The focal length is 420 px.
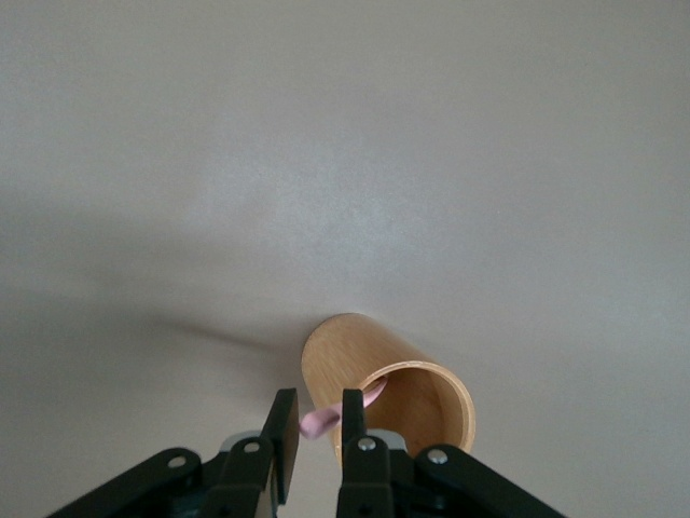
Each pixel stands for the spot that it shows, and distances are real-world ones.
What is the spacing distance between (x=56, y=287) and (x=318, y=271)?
181 millimetres

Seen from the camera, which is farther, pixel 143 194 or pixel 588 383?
pixel 588 383

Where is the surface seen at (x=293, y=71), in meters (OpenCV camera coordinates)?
(-0.039, -0.138, 0.304)

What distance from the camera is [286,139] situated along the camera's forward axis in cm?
30.7

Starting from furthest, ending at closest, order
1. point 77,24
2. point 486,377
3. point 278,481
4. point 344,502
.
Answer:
1. point 486,377
2. point 77,24
3. point 278,481
4. point 344,502

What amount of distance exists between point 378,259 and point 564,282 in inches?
6.99

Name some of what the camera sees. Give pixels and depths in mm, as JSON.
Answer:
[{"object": "orange-brown cylindrical holder", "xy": [355, 357], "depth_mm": 239}, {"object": "pale-pink chopstick", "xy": [321, 419], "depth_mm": 193}]

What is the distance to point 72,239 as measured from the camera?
0.923ft

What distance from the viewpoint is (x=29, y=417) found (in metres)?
0.286

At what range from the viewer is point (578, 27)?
0.353 metres

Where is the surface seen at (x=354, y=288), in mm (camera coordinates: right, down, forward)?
(5, 22, 330)

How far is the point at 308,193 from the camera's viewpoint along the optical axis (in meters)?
0.315

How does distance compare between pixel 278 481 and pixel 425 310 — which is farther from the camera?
pixel 425 310

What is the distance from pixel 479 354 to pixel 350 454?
276mm

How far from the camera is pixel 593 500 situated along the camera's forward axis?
1.341ft

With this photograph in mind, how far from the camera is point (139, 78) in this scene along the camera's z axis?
0.922 ft

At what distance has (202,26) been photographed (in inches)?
11.29

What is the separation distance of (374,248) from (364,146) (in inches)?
3.13
